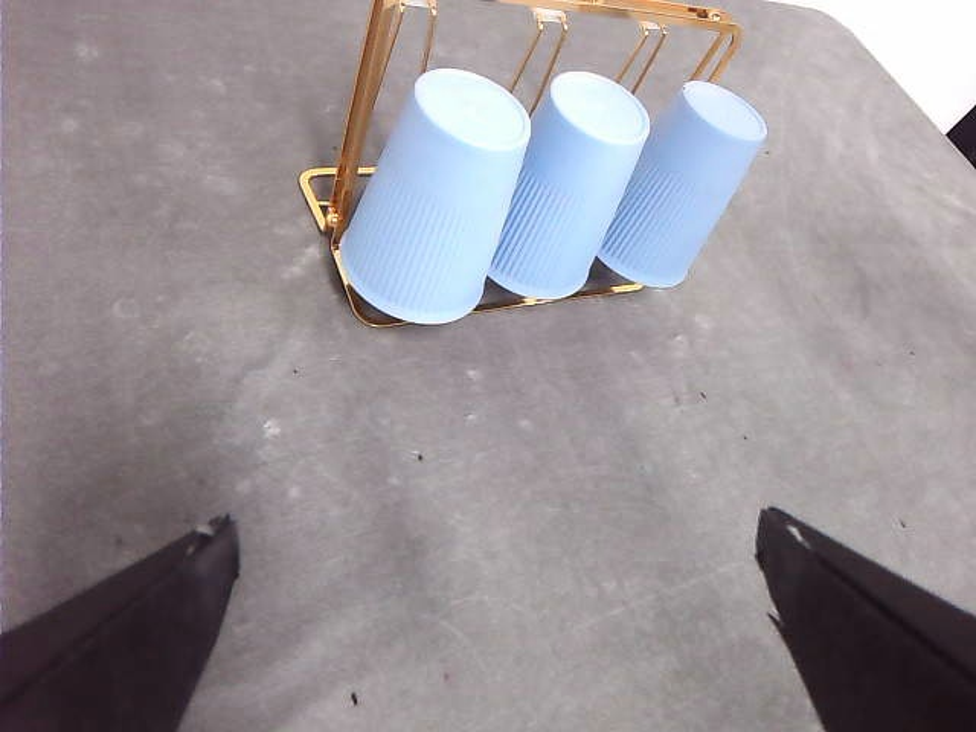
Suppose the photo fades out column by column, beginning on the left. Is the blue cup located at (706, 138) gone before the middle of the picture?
no
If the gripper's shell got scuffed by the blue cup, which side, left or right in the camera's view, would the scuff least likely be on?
left
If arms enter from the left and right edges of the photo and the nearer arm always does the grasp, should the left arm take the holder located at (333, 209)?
yes
